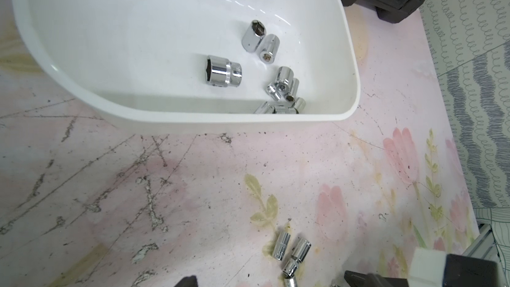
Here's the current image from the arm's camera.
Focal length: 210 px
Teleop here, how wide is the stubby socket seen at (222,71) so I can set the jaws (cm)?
3.5 cm

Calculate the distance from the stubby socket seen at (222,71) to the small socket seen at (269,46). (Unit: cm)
7.0 cm

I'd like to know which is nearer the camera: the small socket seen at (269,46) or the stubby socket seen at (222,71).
the stubby socket

